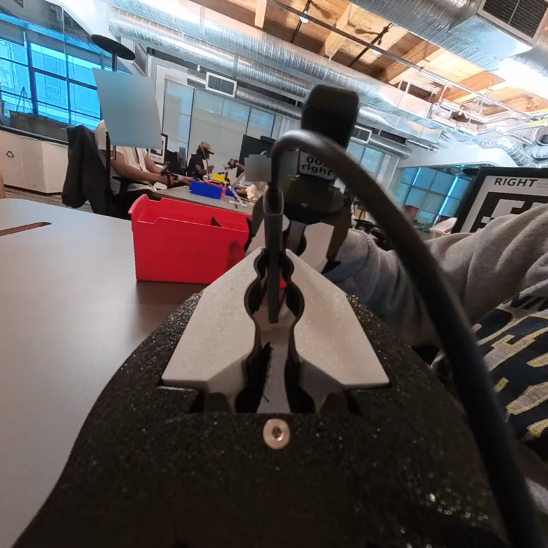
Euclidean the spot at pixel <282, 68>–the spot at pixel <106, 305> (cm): 518.7
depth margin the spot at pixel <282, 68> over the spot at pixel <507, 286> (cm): 368.5
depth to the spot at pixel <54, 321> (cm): 23.4
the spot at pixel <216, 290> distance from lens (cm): 9.7
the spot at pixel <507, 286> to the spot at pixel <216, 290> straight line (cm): 39.6
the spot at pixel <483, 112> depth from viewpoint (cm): 429.2
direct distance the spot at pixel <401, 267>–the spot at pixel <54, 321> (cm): 45.2
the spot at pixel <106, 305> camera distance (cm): 27.7
